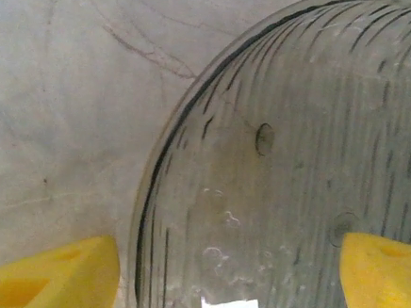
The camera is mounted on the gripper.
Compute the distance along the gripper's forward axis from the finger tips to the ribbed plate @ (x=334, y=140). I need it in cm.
approx. 3.1 centimetres
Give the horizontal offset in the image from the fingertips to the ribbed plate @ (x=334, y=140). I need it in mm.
right by 33 millimetres
